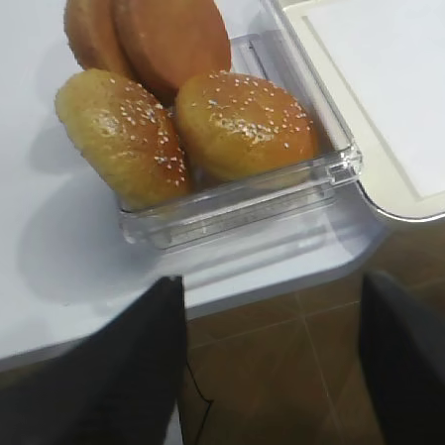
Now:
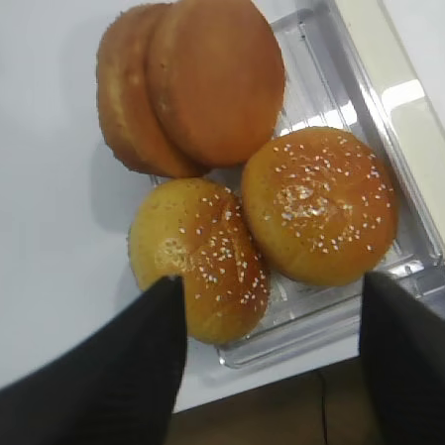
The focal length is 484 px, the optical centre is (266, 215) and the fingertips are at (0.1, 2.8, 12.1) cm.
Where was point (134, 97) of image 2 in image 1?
out of view
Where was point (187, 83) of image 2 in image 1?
out of view
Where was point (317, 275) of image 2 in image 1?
[236, 158]
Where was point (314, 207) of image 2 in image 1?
[239, 101]
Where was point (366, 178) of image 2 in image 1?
[289, 105]
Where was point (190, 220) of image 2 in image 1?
[122, 81]
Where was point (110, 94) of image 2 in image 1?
out of view
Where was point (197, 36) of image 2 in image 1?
out of view
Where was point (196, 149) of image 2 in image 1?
[141, 50]
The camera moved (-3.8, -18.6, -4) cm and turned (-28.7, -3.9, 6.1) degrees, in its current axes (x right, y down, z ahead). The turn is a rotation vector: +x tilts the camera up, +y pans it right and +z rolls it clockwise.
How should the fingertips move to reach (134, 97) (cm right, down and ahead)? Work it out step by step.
Match in image 1: out of view, so can't triangulate
Depth by eye ≈ 24.1 cm
Right of the camera = (x - centre x) · depth / focal length = (134 - 266) · 24.1 / 484 = -6.6 cm
Down from the camera = (y - centre y) · depth / focal length = (97 - 215) · 24.1 / 484 = -5.9 cm
From the fingertips = (right, down, depth) - fingertips = (-6.6, -5.9, 24.1) - (0.1, 2.8, 12.1) = (-6.7, -8.7, 12.0) cm
Between the fingers? no
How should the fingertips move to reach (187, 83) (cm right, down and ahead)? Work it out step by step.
Match in image 1: out of view, so can't triangulate
Depth by eye ≈ 24.4 cm
Right of the camera = (x - centre x) · depth / focal length = (187 - 266) · 24.4 / 484 = -4.0 cm
Down from the camera = (y - centre y) · depth / focal length = (83 - 215) · 24.4 / 484 = -6.7 cm
From the fingertips = (right, down, depth) - fingertips = (-4.0, -6.7, 24.4) - (0.1, 2.8, 12.1) = (-4.1, -9.5, 12.3) cm
Between the fingers? no
